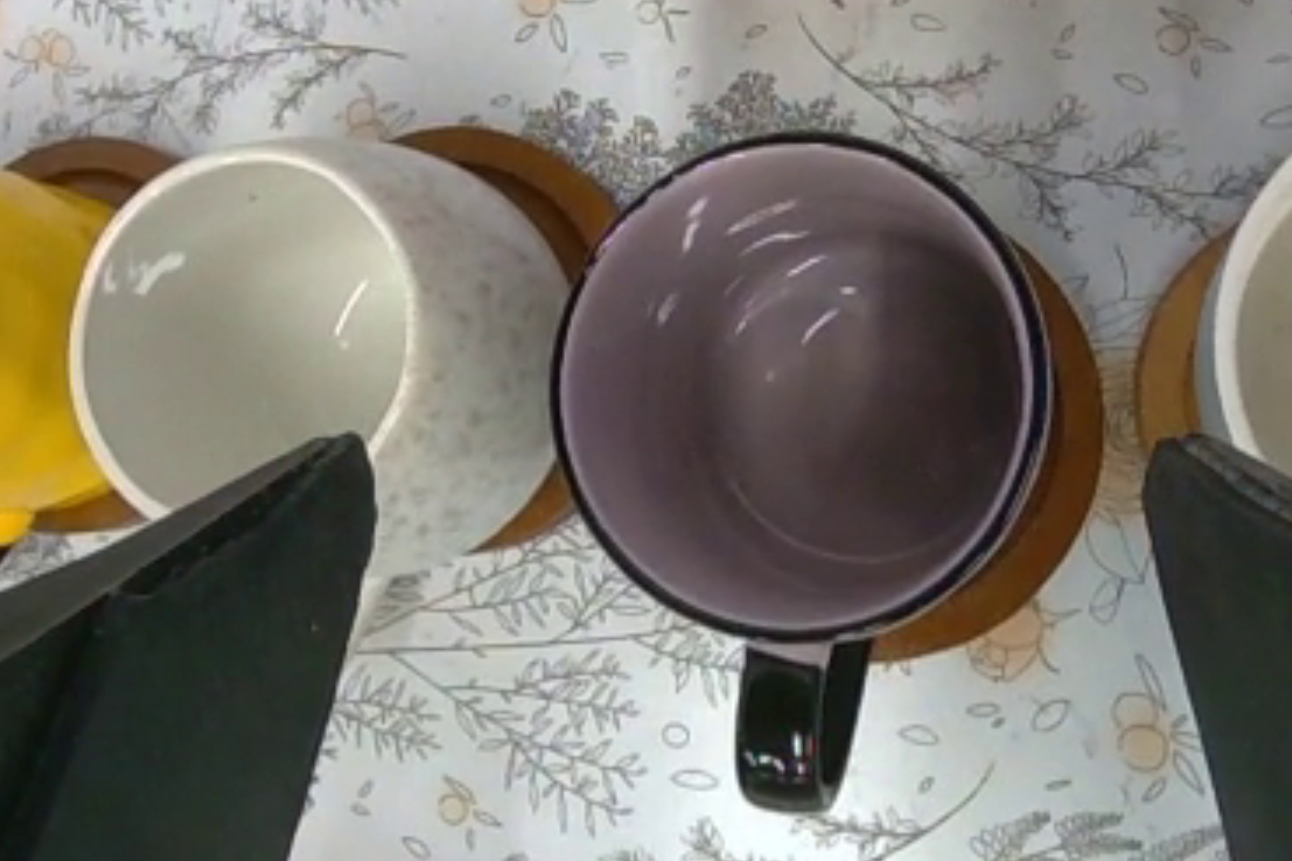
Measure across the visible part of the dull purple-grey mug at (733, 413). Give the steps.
Physical size ≈ 8.5 cm
Edges: (569, 304), (971, 572)
Apparent size = sqrt((971 - 569)^2 + (572 - 304)^2) = 483 px
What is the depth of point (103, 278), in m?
0.275
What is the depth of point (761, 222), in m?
0.287
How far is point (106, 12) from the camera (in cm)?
39.5
